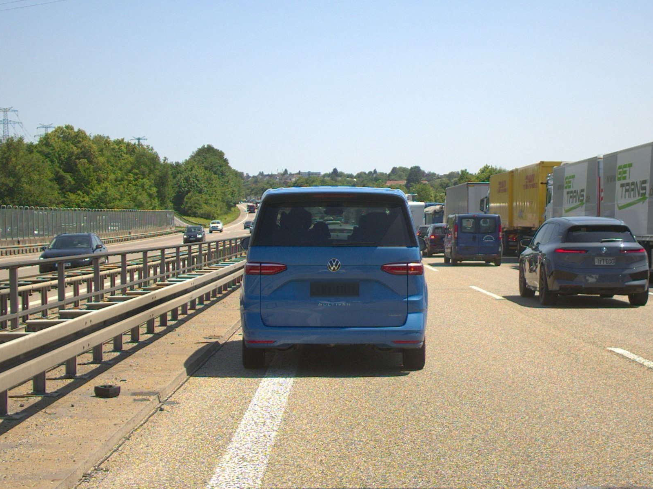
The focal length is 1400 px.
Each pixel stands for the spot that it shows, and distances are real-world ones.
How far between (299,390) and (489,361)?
3.59 meters

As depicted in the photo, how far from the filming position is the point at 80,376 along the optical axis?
41.2ft

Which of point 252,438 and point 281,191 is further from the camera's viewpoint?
point 281,191

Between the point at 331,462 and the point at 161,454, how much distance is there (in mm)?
1132

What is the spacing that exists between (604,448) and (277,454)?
2214mm

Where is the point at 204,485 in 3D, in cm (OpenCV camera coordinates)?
(-71, 139, 810)

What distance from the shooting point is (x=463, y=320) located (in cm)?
2219

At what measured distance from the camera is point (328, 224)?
13725mm

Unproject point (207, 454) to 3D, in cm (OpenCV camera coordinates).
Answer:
(-77, 135, 908)

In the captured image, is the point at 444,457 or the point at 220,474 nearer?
the point at 220,474

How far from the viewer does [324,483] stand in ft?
26.7

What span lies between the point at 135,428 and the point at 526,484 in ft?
9.88

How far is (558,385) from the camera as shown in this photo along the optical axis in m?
13.1

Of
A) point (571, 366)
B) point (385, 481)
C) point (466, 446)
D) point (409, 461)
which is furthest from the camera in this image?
point (571, 366)

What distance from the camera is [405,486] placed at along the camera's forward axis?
8073 mm

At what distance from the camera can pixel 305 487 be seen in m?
7.93

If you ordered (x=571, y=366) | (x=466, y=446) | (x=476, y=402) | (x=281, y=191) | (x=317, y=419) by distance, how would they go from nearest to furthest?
1. (x=466, y=446)
2. (x=317, y=419)
3. (x=476, y=402)
4. (x=281, y=191)
5. (x=571, y=366)

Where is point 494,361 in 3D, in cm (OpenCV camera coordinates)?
(186, 129, 1543)

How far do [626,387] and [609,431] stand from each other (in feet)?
8.90

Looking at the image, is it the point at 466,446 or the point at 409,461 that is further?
the point at 466,446

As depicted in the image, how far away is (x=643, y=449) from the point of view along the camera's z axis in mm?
9472

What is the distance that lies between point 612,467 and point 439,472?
1137mm

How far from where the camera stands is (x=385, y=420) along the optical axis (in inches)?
426
